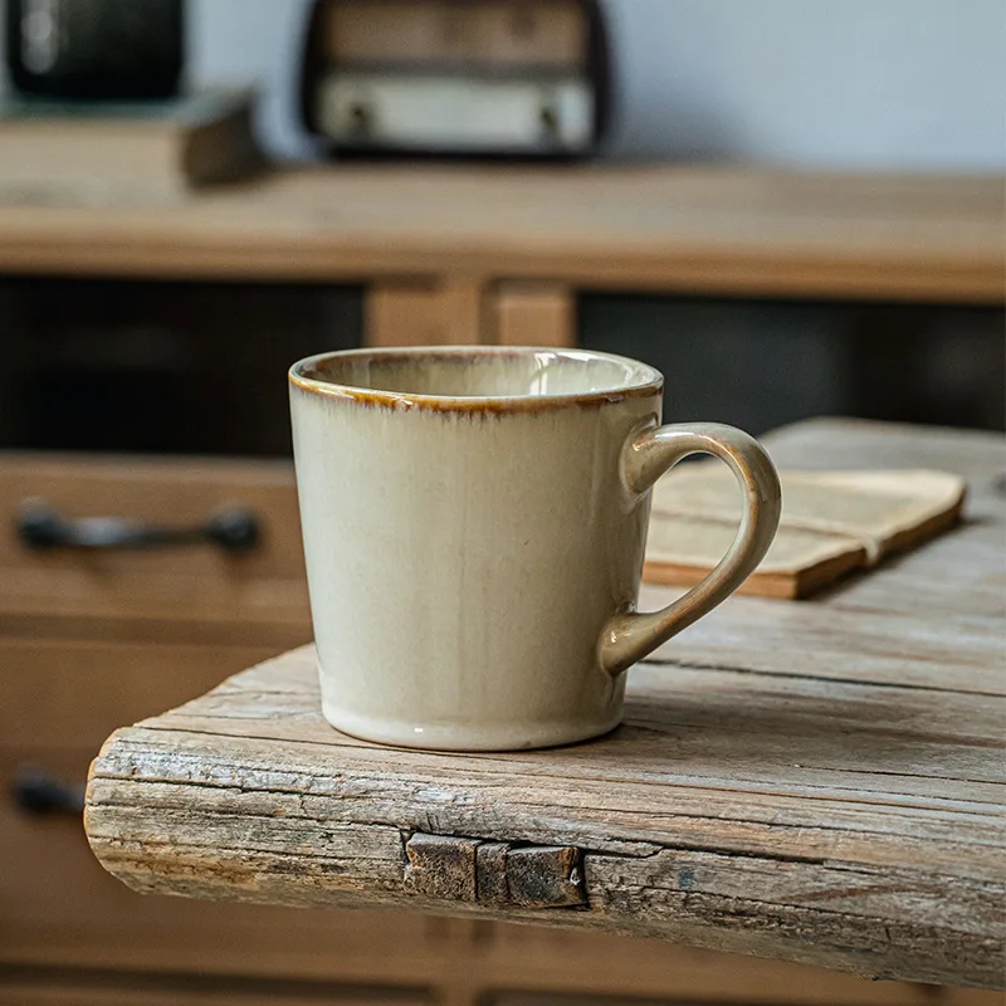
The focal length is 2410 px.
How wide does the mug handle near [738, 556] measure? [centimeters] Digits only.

3.8

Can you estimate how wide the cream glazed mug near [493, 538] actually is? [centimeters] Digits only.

9.9

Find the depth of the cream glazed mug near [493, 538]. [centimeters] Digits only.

56.8

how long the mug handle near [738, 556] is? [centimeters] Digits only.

6.6

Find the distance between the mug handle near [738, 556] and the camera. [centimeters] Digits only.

58.3

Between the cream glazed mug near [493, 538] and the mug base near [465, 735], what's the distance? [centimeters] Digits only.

4.8

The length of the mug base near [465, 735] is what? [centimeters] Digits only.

6.7

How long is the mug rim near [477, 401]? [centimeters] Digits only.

8.8

